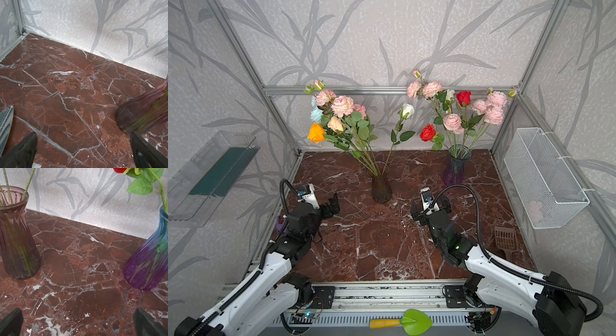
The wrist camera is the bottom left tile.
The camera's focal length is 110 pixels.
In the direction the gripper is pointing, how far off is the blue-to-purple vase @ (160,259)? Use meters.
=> 0.177 m
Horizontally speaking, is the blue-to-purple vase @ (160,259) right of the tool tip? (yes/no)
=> Yes
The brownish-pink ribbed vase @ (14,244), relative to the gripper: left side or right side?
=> Left
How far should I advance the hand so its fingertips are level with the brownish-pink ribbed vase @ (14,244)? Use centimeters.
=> 17.9 cm
